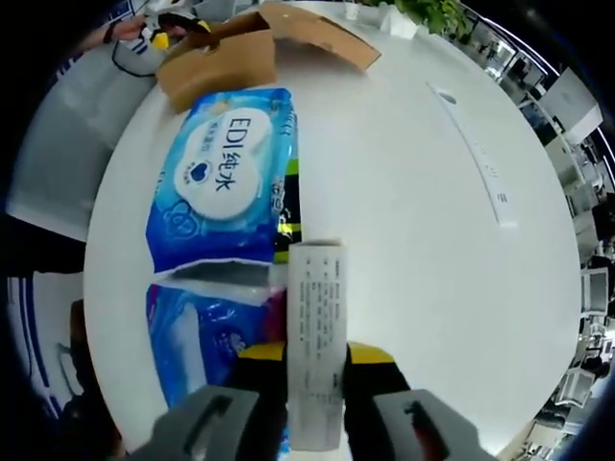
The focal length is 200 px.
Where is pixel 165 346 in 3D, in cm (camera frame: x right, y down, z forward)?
(-8.3, 5.5, 7.9)

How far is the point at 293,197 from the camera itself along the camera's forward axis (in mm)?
164

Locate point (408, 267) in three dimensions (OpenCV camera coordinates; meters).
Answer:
(0.079, 0.018, 0.160)

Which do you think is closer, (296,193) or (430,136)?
(296,193)

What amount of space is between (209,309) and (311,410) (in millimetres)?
71

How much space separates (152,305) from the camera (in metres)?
0.091

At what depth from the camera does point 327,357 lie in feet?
0.273

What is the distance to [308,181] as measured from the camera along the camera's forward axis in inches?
6.82

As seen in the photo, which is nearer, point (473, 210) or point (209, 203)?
point (209, 203)

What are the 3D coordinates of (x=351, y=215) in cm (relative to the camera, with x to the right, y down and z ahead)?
(3.0, -2.6, 16.7)

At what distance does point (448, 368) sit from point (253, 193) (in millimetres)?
230

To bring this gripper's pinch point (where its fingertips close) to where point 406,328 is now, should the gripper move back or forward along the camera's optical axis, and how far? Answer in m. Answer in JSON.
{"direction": "forward", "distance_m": 0.019}

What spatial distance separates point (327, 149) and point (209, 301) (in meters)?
0.168

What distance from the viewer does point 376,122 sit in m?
0.199

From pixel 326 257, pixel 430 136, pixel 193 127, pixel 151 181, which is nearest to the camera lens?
pixel 326 257

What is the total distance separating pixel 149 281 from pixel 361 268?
0.642 feet

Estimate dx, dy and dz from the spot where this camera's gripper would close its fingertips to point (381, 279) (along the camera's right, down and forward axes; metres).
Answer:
(0.042, -0.029, 0.028)

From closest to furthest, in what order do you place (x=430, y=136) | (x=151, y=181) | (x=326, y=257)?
(x=326, y=257) → (x=151, y=181) → (x=430, y=136)

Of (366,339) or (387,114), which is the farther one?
(387,114)

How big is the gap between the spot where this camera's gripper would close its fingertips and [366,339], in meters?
0.037

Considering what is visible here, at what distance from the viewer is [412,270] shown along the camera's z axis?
0.159 m

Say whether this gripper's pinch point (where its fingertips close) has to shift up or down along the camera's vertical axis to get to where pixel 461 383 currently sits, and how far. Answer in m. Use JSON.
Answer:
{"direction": "down", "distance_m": 0.089}

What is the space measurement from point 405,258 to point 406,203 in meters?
0.054

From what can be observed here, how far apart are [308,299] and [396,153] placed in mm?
180

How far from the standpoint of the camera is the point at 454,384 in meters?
0.133

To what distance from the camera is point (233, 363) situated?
0.081 m

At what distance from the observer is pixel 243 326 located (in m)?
0.091
